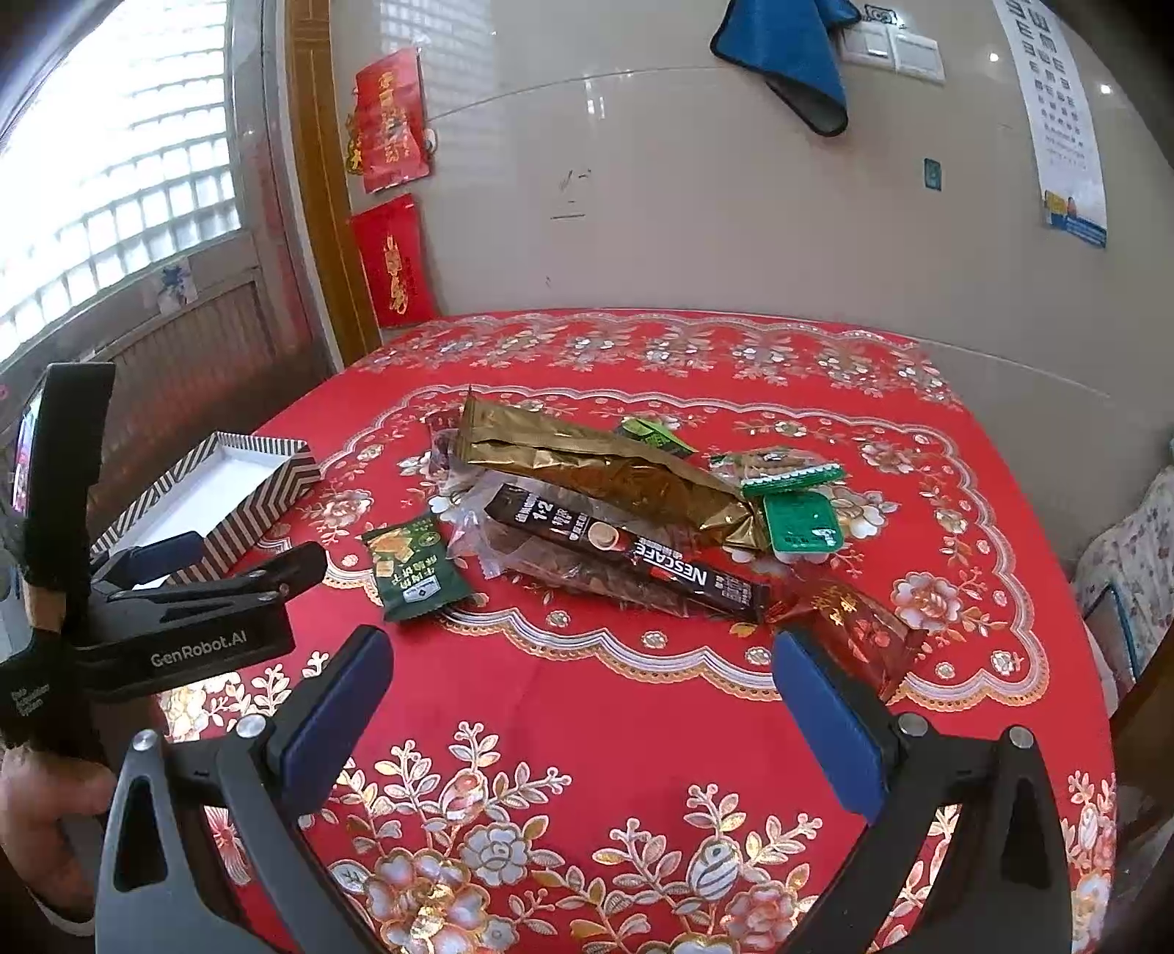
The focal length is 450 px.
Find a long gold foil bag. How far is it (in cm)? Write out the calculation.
Position in the image: (613, 468)
Endpoints: (607, 501), (630, 439)
Size in pixels = sqrt((630 - 607)^2 + (501 - 439)^2) = 66 px
Actual size ≈ 3.2 cm
Depth = focal length * actual size / size in pixels = 450 * 3.2 / 66 = 21.8 cm
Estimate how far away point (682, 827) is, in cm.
13.4
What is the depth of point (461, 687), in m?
0.195
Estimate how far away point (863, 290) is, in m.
0.519
